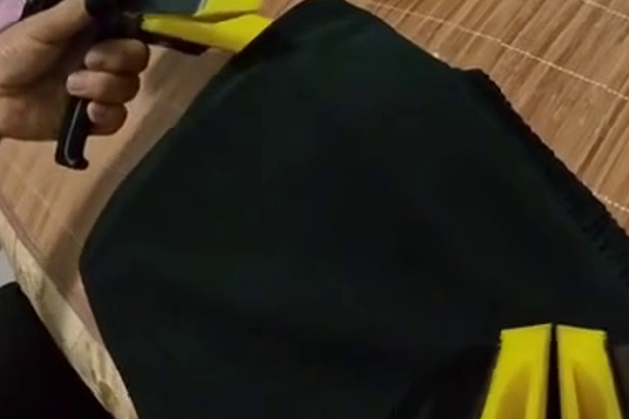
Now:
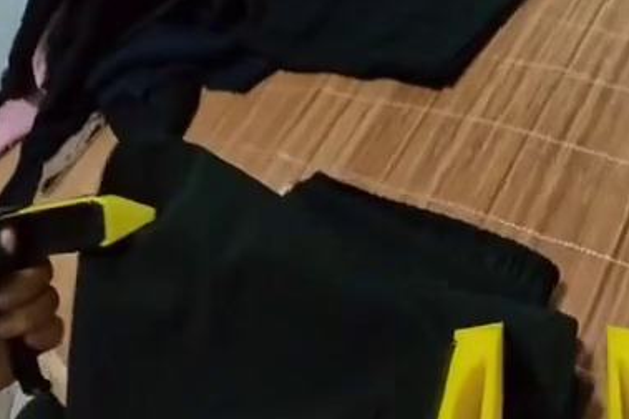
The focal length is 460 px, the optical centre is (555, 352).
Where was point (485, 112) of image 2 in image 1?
[466, 19]
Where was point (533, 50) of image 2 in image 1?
out of view
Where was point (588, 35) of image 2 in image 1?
out of view
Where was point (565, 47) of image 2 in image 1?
out of view
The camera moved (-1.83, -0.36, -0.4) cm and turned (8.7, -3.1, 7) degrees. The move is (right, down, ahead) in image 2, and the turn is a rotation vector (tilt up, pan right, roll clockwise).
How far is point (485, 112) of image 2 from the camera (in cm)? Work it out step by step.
In image 1: (466, 19)
Lens distortion: too large to triangulate
Estimated depth: about 28.9 cm
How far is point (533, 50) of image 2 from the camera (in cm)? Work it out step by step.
In image 1: out of view, so can't triangulate
Estimated depth: about 29.8 cm
